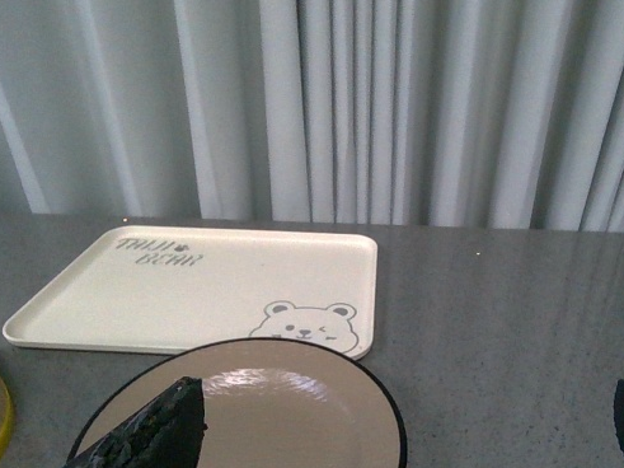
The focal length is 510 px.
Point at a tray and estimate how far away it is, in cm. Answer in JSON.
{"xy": [206, 289], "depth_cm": 58.7}
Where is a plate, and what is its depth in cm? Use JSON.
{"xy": [295, 453], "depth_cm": 37.1}
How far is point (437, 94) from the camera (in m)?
0.68
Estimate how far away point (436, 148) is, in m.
0.71
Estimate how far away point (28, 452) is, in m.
0.38
